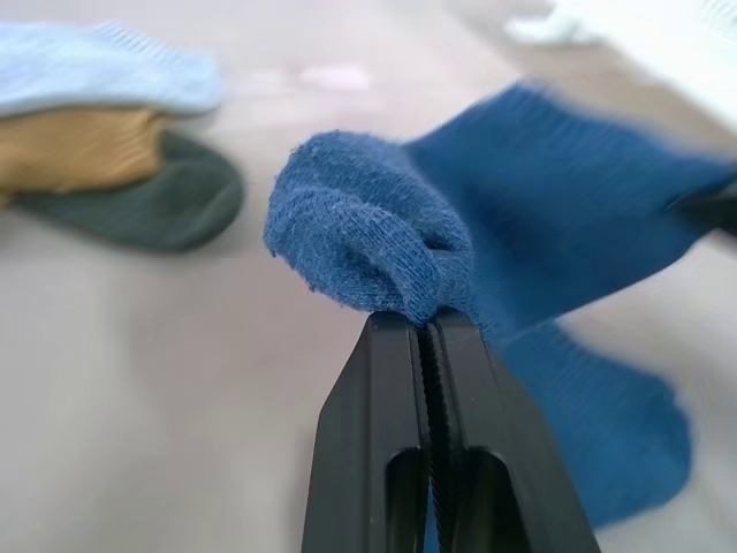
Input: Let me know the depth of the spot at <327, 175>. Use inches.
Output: 4.5 inches
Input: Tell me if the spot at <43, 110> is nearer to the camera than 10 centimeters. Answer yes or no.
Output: no
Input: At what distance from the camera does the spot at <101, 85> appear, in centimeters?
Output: 21.4 centimeters
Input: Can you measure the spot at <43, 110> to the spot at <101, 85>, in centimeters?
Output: 3.0 centimeters
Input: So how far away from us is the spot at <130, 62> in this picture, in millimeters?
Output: 234 millimeters
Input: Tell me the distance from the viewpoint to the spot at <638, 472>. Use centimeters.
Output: 17.7 centimeters
